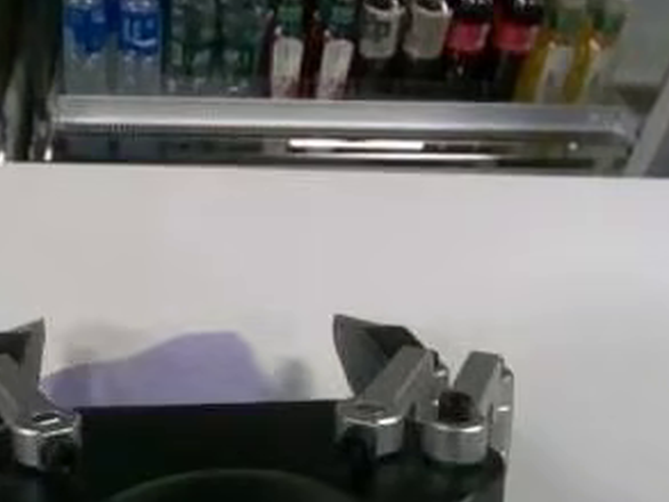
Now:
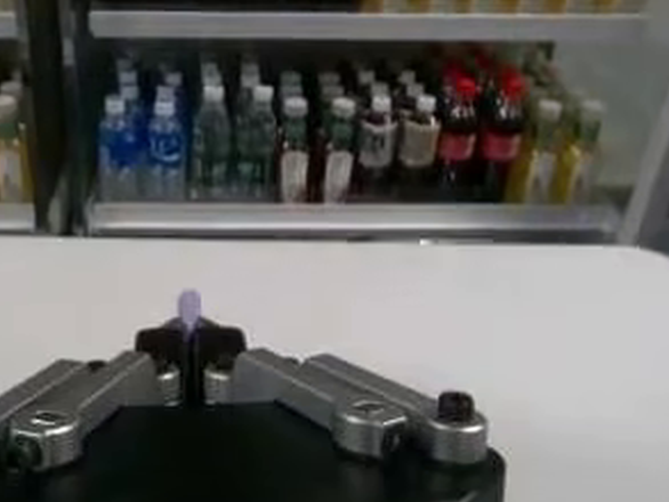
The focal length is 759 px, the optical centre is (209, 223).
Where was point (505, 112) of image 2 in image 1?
out of view
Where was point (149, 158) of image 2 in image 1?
[121, 42]
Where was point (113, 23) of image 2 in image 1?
out of view
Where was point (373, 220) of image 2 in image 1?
[370, 118]
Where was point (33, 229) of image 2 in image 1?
out of view
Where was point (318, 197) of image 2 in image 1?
[311, 91]
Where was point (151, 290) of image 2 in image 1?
[213, 253]
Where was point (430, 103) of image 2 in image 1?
out of view
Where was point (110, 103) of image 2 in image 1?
out of view
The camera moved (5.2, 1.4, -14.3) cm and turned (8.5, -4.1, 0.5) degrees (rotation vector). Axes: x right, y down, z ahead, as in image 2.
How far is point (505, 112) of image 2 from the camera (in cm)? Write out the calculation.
In image 1: out of view, so can't triangulate
Depth ≈ 126.4 cm
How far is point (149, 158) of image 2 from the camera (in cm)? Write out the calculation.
In image 1: (121, 42)
Lens distortion: small
With the camera's turn undone = (121, 42) rotated by (-8.5, 4.1, -0.5) degrees = (176, 159)
Shift in x = 176 − 149 = 27 px
Pixels from centre = 176 − 209 = -33 px
Depth = (focal length × move right − pixels from centre × move ahead) / shift = (759 × 5.2 − (-33) × (-14.3)) / 27 = (3946.8 − 471.9) / 27 = 3474.9 / 27 = 128.7 cm
